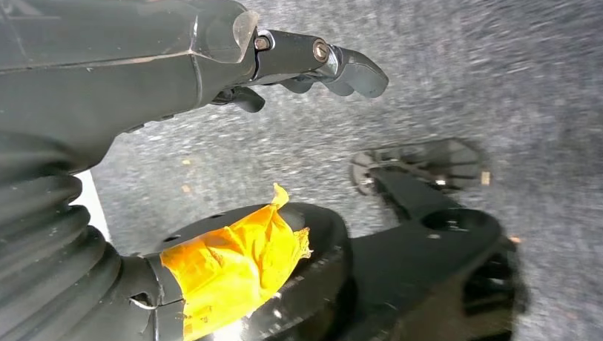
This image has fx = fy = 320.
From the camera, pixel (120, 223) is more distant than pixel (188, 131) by 26 centimeters.
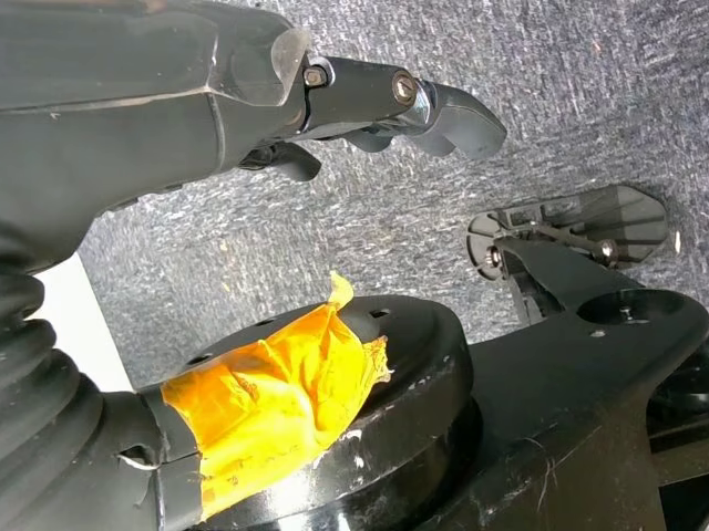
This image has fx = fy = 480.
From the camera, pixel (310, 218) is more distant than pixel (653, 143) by 26 centimeters.
